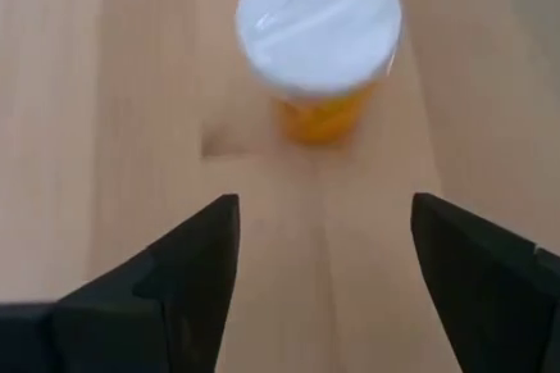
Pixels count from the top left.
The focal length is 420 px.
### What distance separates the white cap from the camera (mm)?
About 111 millimeters

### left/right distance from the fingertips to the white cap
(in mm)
1 millimeter to the left

